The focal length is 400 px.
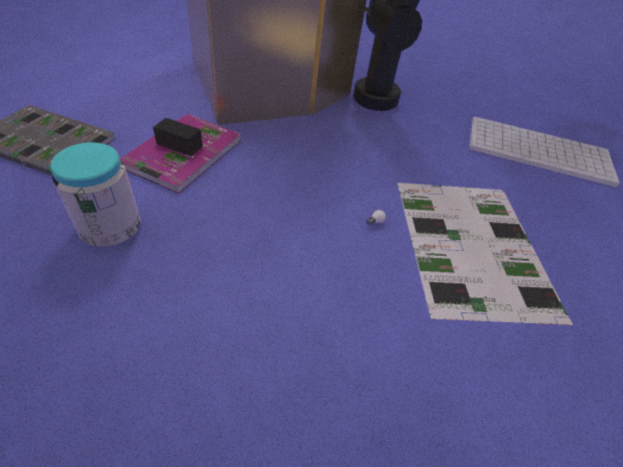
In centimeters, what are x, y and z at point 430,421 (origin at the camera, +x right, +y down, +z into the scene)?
(13.8, 21.8, 46.2)

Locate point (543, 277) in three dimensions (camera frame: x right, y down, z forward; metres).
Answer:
(0.367, 0.070, 0.631)

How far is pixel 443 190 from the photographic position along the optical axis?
760 millimetres

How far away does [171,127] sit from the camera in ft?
2.366

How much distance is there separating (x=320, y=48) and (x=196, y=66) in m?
0.364

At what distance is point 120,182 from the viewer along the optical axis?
538 mm

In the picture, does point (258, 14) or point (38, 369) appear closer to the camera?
point (38, 369)

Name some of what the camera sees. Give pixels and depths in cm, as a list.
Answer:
- keyboard (542, 151): 85.9 cm
- box (178, 136): 70.9 cm
- jar (95, 193): 51.6 cm

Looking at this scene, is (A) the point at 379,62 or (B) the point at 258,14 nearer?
(B) the point at 258,14

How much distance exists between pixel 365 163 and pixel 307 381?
1.510ft

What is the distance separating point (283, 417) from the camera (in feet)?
1.473

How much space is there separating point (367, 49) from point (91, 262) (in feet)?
3.228

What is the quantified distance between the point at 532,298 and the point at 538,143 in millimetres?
439

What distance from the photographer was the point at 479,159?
84.5cm

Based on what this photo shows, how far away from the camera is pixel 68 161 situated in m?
0.519

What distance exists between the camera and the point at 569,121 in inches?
39.43

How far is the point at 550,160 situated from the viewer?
838mm

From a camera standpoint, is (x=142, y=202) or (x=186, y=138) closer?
(x=142, y=202)
